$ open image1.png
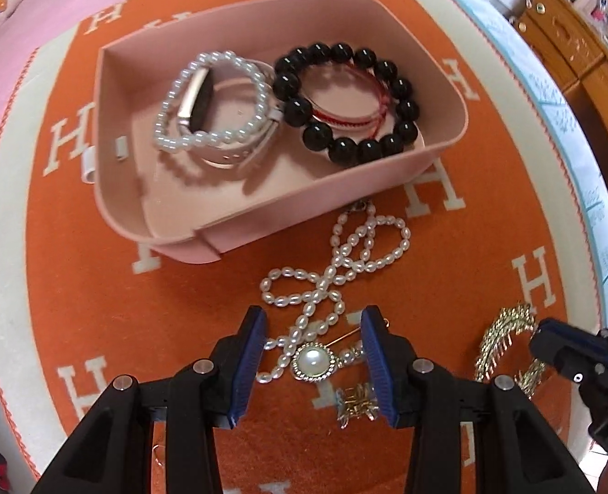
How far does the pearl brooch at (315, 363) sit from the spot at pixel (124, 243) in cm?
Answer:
11.4cm
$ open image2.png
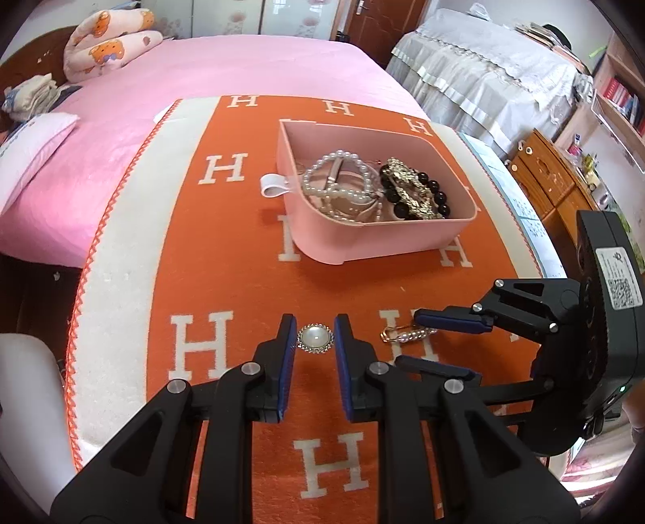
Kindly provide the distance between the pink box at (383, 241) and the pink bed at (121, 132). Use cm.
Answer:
67.4cm
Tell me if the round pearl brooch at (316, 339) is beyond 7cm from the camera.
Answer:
yes
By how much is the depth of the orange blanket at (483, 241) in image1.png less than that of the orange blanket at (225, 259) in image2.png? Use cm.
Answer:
2.7cm
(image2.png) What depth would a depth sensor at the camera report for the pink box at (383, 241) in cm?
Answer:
17.9cm
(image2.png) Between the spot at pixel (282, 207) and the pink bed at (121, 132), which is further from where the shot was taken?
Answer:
the pink bed at (121, 132)
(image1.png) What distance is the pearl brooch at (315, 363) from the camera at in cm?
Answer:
12.1cm
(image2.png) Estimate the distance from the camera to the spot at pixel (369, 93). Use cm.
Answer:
73.3cm
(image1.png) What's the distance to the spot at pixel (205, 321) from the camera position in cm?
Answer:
12.6cm
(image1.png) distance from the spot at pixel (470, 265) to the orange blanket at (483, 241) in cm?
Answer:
1.9cm
